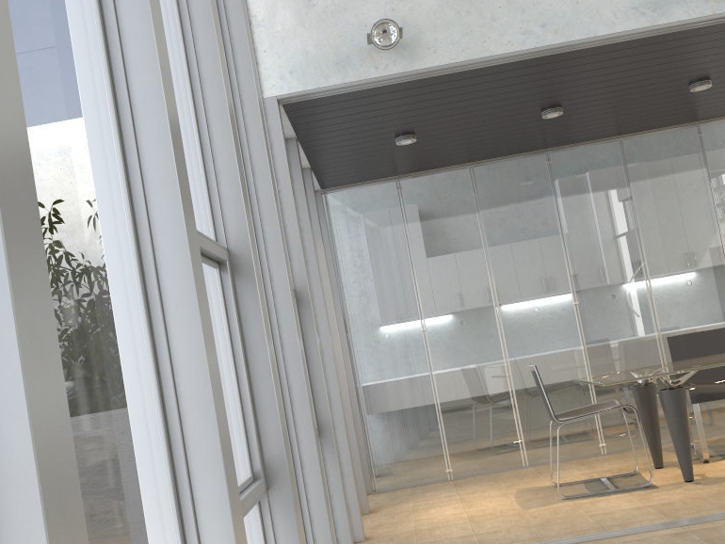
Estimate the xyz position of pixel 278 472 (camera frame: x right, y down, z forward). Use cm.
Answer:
(-28, 66, 271)

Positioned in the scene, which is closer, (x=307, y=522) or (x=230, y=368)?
(x=230, y=368)

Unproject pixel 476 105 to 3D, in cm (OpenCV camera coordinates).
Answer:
(76, -111, 561)

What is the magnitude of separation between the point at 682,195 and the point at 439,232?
83.9 inches

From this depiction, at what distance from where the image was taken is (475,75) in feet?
16.3

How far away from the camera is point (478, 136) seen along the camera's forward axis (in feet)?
21.2

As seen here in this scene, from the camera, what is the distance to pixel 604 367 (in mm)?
7194

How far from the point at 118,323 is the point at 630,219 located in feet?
21.0

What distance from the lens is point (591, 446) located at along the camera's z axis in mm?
7129

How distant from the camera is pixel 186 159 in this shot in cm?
258

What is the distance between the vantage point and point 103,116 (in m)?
1.80

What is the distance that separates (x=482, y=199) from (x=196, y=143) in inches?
194

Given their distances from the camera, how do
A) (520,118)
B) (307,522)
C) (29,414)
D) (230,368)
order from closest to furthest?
(29,414), (230,368), (307,522), (520,118)

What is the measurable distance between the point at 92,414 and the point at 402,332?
234 inches

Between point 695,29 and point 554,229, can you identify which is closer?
point 695,29

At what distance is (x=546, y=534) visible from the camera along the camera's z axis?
15.5 ft

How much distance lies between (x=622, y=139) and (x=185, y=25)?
5460 millimetres

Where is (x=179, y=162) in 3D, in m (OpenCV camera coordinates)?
(-0.42, -0.25, 1.93)

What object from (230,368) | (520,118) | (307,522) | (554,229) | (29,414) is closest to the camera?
(29,414)

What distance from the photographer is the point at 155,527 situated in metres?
1.64

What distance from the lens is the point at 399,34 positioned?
14.8 feet

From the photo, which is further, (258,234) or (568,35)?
(568,35)

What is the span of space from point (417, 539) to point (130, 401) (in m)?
3.87
